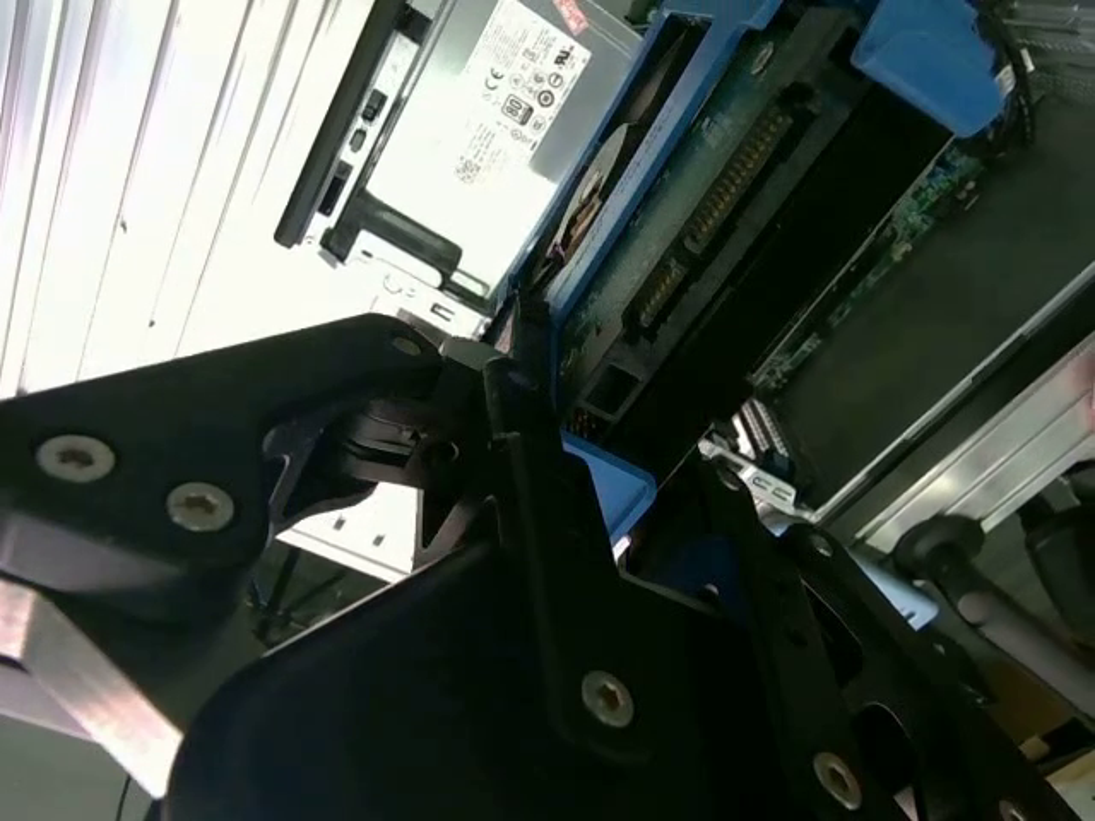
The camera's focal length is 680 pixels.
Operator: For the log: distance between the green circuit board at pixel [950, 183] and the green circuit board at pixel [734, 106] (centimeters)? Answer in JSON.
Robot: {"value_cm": 42}
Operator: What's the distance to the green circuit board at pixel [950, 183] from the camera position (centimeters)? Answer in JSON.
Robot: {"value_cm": 44}
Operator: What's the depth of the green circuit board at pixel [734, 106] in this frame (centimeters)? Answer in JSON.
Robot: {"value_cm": 11}
